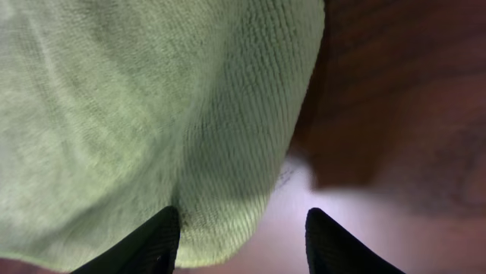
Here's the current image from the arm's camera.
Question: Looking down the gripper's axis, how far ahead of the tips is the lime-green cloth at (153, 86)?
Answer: 3.9 cm

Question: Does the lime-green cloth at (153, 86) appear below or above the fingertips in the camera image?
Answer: above

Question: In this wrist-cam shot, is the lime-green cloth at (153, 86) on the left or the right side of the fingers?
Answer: left

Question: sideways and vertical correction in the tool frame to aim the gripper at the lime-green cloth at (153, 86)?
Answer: 4.0 cm left, 4.5 cm up

